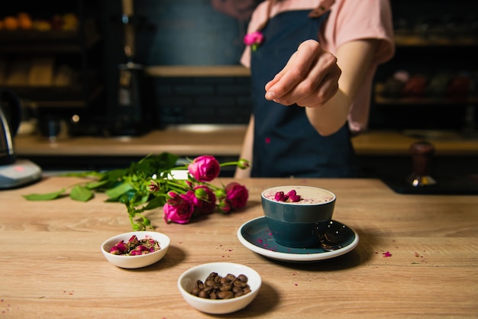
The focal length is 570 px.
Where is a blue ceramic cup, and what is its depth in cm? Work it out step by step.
Position in the image: (298, 214)
Edges: (264, 214), (331, 215)
Span in the image = sqrt((331 - 264)^2 + (215 - 214)^2) = 67 px
Actual span: about 8.7 cm
Distance from the camera = focal length * actual span / span in the image = 570 * 8.7 / 67 = 74.0 cm
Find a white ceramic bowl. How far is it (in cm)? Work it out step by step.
Position in the image: (222, 272)
Edges: (178, 287), (259, 286)
Span in the image = sqrt((259 - 178)^2 + (287 - 286)^2) = 81 px
Actual span: about 9.3 cm
Distance from the camera = focal length * actual span / span in the image = 570 * 9.3 / 81 = 65.4 cm
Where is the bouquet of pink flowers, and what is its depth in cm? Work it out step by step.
Position in the image: (161, 189)
Edges: (25, 195), (247, 189)
Span in the image = sqrt((247 - 25)^2 + (195 - 189)^2) = 222 px
Actual span: about 36.1 cm
Distance from the camera = focal length * actual span / span in the image = 570 * 36.1 / 222 = 92.7 cm
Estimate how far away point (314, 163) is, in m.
1.338
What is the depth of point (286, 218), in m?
0.732
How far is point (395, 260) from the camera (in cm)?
74.5
